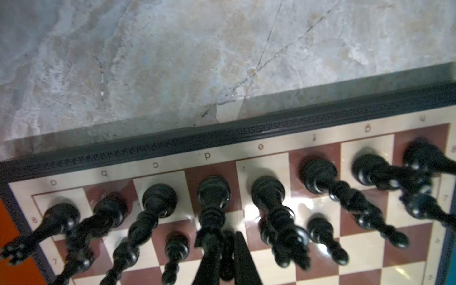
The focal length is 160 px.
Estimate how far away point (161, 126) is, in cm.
10.4
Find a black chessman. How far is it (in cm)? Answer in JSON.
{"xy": [290, 244], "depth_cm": 5.9}
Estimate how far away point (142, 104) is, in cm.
10.1
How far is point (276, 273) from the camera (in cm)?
11.4
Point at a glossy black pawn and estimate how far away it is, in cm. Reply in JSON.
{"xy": [320, 229], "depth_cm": 9.9}
